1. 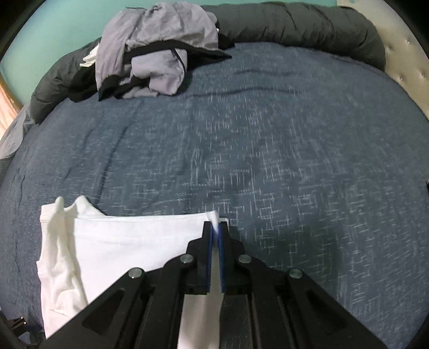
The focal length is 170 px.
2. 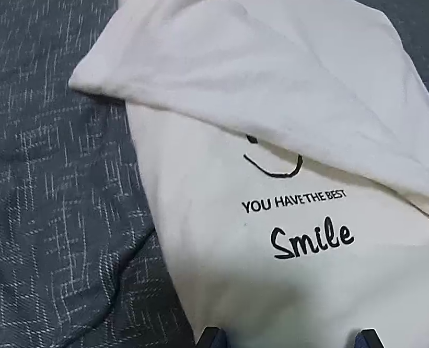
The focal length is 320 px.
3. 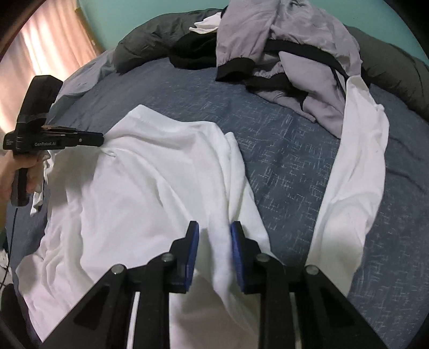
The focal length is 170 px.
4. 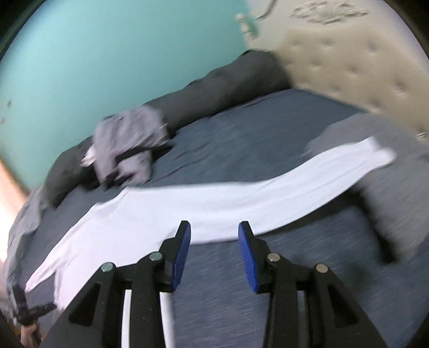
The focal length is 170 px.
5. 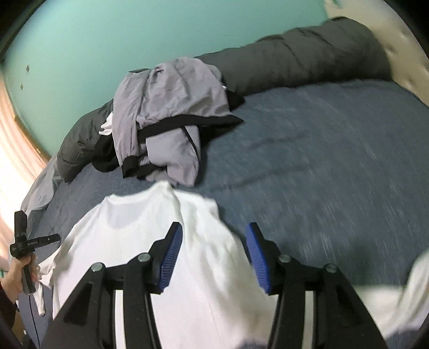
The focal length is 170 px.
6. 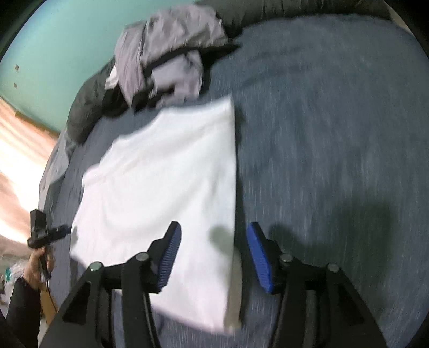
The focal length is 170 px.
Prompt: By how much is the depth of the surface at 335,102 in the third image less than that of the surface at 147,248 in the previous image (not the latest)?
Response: 2.7 in

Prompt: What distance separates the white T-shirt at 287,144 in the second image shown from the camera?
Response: 6.4 in

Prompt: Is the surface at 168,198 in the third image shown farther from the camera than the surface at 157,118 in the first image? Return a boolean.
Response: false

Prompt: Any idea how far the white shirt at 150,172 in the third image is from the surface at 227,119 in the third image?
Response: 5.1 in

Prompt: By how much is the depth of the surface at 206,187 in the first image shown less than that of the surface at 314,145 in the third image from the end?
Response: 5.3 in

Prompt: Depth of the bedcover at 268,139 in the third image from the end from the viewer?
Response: 18.3 in

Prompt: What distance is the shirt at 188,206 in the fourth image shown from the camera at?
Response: 14.1 in

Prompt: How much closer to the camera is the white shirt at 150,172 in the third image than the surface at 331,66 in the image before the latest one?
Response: 5.5 in

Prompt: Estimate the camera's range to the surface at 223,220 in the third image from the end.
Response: 11.8 in

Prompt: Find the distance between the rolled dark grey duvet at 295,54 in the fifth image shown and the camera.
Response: 13.5 in

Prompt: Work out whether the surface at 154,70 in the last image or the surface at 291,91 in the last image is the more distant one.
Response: the surface at 154,70 in the last image

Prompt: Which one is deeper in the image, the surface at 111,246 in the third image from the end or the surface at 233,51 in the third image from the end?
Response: the surface at 233,51 in the third image from the end

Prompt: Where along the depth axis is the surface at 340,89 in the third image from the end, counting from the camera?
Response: 15.6 in

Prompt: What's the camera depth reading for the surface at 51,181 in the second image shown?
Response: 6.1 in

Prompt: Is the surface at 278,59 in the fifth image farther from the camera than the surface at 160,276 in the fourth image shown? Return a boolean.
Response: true

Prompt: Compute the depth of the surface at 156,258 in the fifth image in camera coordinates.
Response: 3.1 in

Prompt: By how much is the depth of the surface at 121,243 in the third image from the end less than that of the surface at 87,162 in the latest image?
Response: 7.2 in

